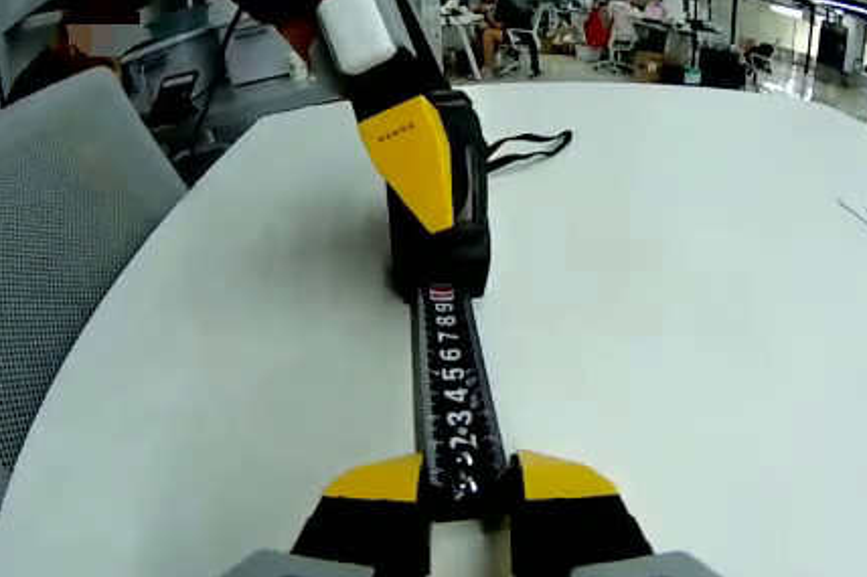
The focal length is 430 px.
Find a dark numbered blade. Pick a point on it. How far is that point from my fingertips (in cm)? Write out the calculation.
Where the fingertips would meet: at (488, 450), depth ≈ 12.5 cm
Dark numbered blade: at (464, 456), depth ≈ 11.6 cm
Forward = object depth - fingertip depth = 11.6 - 12.5 = -0.9 cm
Right of the fingertips ≈ -0.7 cm
Down from the fingertips ≈ -0.2 cm
Distance = √(forward² + right² + down²) = √((-0.9)² + (-0.7)² + (-0.2)²) = 1.2 cm
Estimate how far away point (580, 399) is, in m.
0.149
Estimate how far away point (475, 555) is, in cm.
10.1
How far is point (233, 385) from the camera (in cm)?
15.4
